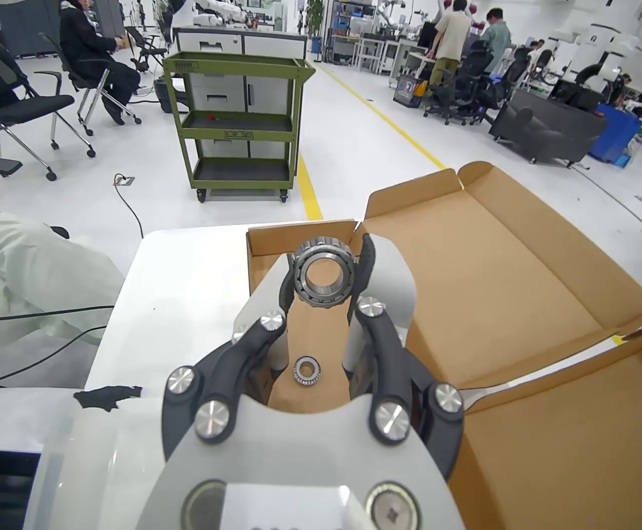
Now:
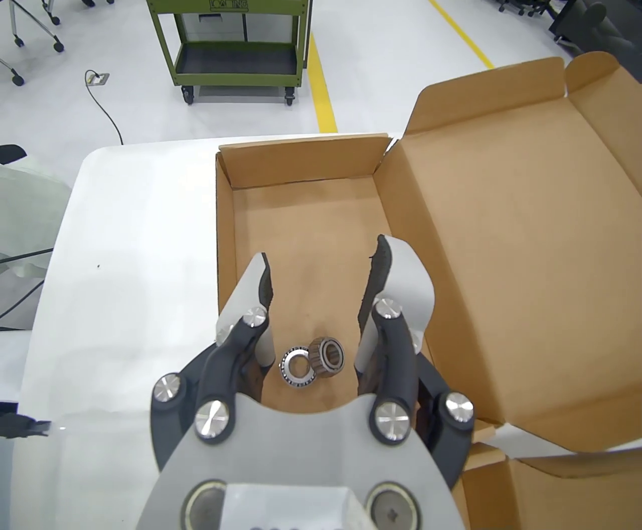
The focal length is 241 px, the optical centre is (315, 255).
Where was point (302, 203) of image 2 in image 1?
hidden
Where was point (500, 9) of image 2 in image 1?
[446, 123]
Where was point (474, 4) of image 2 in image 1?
[424, 122]
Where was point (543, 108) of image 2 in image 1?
[449, 197]
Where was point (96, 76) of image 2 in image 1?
[123, 178]
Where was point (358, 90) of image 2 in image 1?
[338, 189]
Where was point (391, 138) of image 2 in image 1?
[357, 222]
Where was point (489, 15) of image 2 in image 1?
[437, 128]
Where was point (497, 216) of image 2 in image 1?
[426, 261]
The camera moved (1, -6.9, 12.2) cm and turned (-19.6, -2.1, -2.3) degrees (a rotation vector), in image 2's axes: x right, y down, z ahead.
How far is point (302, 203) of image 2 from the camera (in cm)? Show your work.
Same point in image 1: hidden, so can't triangulate
Estimated depth ≈ 31.6 cm
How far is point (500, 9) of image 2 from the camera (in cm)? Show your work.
Same point in image 1: (446, 123)
Lens distortion: too large to triangulate
Estimated depth ≈ 206.0 cm
